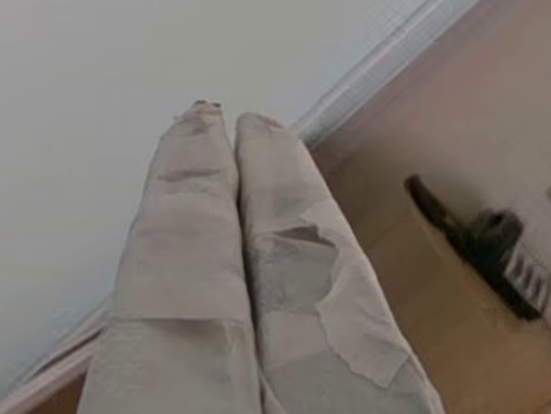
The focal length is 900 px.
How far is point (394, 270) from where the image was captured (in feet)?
4.278

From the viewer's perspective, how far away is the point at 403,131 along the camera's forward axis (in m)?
1.564

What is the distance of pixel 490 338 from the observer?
4.217 feet

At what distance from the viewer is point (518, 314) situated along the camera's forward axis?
53.09 inches

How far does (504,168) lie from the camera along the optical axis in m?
1.543
